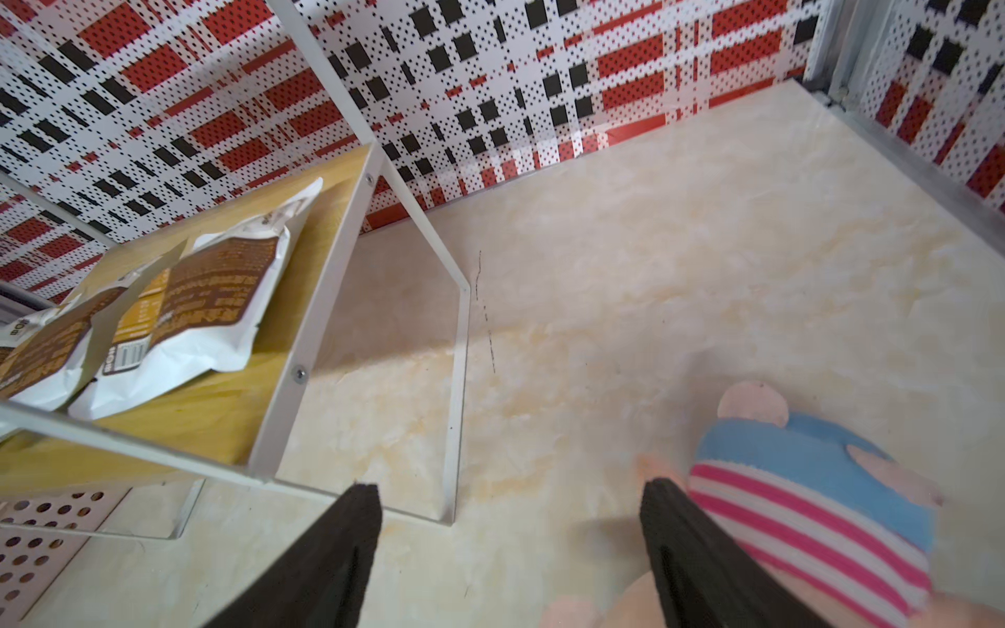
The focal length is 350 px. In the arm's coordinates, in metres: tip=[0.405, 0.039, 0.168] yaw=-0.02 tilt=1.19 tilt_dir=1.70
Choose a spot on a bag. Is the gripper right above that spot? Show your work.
Bag: at (186, 330)
Spot straight below the gripper: (598, 572)
Error right in the image ≈ -0.126 m
Error up in the image ≈ 0.061 m
Image right, in the arm's axes = (cos(yaw), sin(yaw)) = (cos(-0.02), sin(-0.02)) = (1.000, -0.020)
Image up, in the arm's axes = (-sin(yaw), cos(yaw)) = (0.020, 1.000)
Move = error right × image right + error up × image up = -0.126 × (1.000, -0.020) + 0.061 × (0.020, 1.000) = (-0.125, 0.064) m
Goal = tip + move = (0.405, 0.039) + (-0.125, 0.064) = (0.280, 0.103) m
Length of the move = √((-0.125)² + 0.064²) = 0.140 m
Lined up (within 0.02 m)? 0.140 ≥ 0.02, so no
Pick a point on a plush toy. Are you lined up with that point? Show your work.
Plush toy: at (828, 513)
Spot straight below the gripper: (598, 572)
Error right in the image ≈ 0.100 m
Error up in the image ≈ 0.008 m
Image right, in the arm's axes = (cos(yaw), sin(yaw)) = (cos(-0.02), sin(-0.02)) = (1.000, -0.020)
Image up, in the arm's axes = (-sin(yaw), cos(yaw)) = (0.020, 1.000)
Move = error right × image right + error up × image up = 0.100 × (1.000, -0.020) + 0.008 × (0.020, 1.000) = (0.100, 0.006) m
Goal = tip + move = (0.405, 0.039) + (0.100, 0.006) = (0.505, 0.045) m
Length of the move = √(0.100² + 0.006²) = 0.100 m
Lined up (within 0.02 m)? 0.100 ≥ 0.02, so no
